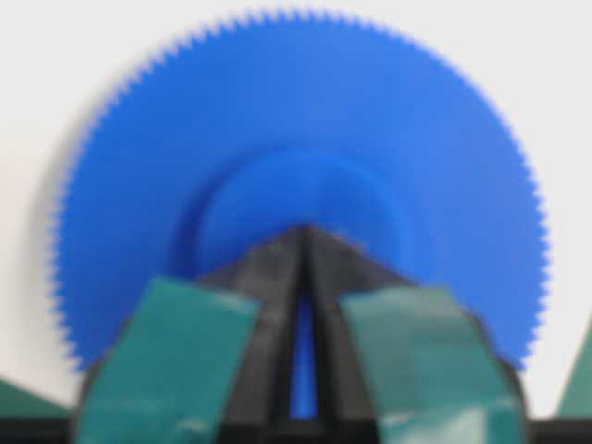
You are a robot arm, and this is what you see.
### Kindly provide the distance between the spot at 409,50 and the large gear near 296,147. I need it in centimetres. No need to be exact.
4 centimetres

### From where this photo was taken, how far away is the large gear near 296,147 in centimetres? No need to be exact.
15 centimetres

### Next: the spot at 93,224 or the spot at 159,287, which is closer to the camera?
the spot at 159,287

### What's the depth of the spot at 409,50 in this frame in centimetres? No need to be exact.
15 centimetres

### What distance separates the spot at 302,111 from the camera in centimetres? No need to be exact.
15 centimetres

### For this image, determine the depth of the spot at 30,208. I need it in centimetres. No need to be exact.
17 centimetres

